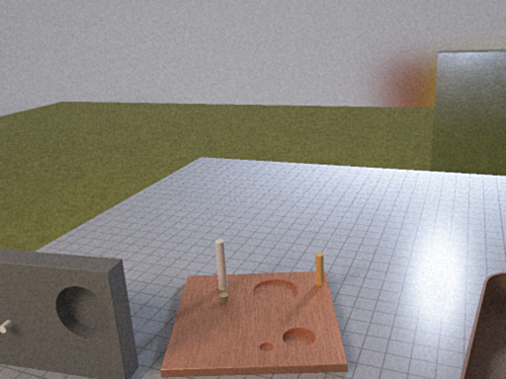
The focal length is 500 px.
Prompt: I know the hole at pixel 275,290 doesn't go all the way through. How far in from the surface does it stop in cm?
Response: 0.4

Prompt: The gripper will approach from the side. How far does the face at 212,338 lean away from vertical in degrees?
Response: 90

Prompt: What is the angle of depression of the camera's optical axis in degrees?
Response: 19

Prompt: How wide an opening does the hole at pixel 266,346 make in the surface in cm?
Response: 1.3

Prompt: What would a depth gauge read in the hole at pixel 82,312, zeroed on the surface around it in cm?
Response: 1.4

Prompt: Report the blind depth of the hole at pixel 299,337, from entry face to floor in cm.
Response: 0.6

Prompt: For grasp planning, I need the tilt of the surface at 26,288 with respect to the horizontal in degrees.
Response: 90

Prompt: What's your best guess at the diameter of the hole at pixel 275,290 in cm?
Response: 5.0

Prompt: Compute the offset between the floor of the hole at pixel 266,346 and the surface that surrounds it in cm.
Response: 0.3

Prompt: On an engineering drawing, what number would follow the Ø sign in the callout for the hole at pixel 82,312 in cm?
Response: 5.1

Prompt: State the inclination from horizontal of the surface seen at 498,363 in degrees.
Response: 0

